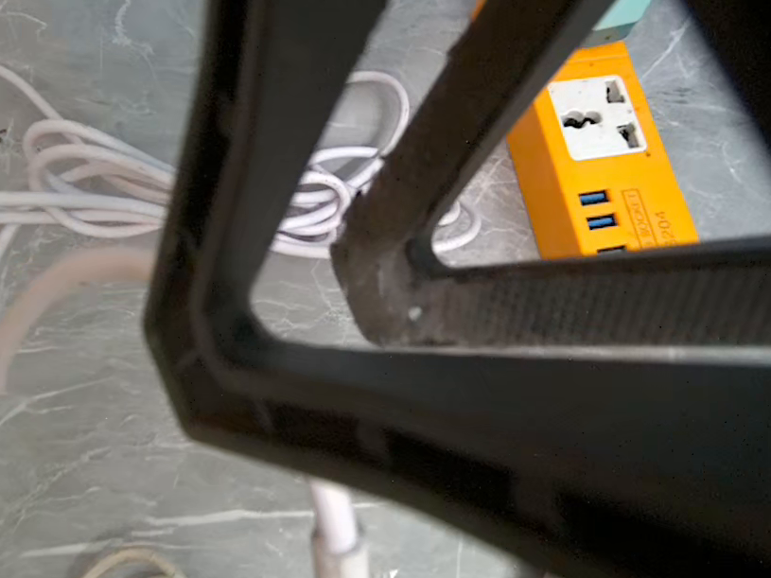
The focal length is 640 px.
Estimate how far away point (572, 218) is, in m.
0.240
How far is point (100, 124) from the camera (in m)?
0.265
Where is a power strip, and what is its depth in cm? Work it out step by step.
Pixel: (593, 167)
Edges: (519, 180), (660, 138)
Size in pixels = √((660 − 519)² + (180 − 138)²) = 147 px
True size ≈ 5.7 cm
Depth = focal length × true size ÷ size in pixels = 640 × 5.7 ÷ 147 = 24.8 cm
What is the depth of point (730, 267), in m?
0.071
